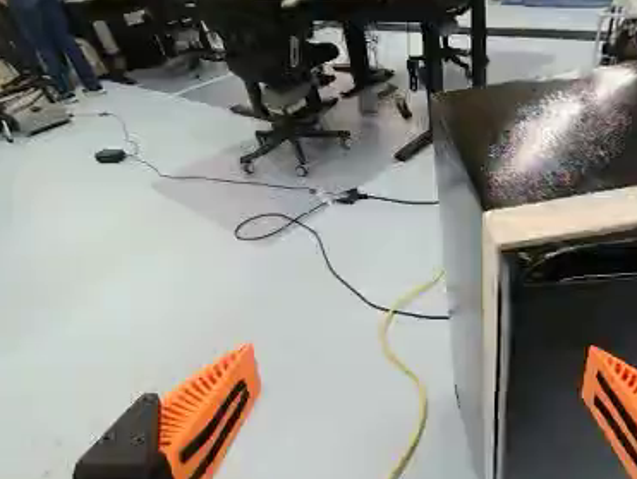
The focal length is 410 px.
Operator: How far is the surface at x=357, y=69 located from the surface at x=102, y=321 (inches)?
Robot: Approximately 95.5 inches
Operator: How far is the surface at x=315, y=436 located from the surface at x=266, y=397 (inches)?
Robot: Approximately 8.3 inches
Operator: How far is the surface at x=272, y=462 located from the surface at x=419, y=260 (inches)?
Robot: Approximately 32.0 inches
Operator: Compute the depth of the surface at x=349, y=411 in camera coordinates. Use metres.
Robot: Approximately 1.081 metres
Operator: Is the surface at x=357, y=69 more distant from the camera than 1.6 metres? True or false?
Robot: True
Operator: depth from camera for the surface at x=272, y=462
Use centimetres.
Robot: Approximately 104.0 centimetres
